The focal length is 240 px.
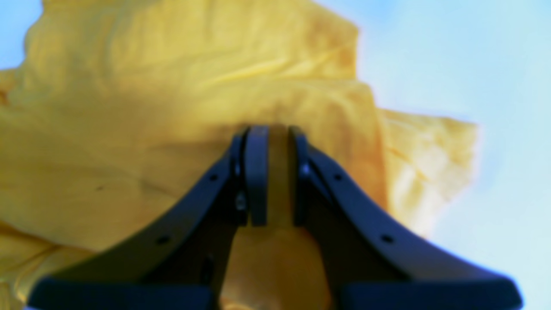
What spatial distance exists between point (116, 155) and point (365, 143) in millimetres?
123

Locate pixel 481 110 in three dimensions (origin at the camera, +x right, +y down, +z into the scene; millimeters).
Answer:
(116, -25, 132)

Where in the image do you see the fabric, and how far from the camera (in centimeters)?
(172, 107), 12.0 centimeters

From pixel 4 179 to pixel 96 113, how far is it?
57mm

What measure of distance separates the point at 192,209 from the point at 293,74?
0.271 ft

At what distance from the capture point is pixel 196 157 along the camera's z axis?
0.12 meters

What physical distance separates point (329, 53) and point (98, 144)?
4.95 inches

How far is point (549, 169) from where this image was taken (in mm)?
130

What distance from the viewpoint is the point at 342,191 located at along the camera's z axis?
0.247 ft

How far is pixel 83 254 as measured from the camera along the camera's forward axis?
0.374 ft

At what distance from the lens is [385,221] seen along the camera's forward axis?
6.3cm

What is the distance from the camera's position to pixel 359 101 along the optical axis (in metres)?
0.12

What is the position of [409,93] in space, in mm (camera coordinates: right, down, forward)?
(75, -35, 133)

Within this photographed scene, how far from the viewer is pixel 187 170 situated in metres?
0.12

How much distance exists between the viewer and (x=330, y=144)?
0.11 meters

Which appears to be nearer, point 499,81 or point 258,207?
point 258,207
